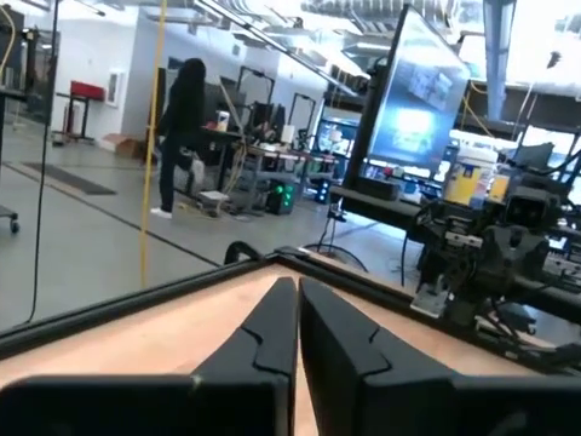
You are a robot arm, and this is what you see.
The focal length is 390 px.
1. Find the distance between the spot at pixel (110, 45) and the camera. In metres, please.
Maybe 5.564 metres.
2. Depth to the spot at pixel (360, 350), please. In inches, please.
Its depth is about 2.6 inches.
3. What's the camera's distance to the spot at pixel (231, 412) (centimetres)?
Around 3.6 centimetres.
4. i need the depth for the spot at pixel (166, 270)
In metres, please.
2.792 metres, roughly.
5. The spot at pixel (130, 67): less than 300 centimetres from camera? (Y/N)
N
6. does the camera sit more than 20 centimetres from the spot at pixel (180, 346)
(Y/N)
Y
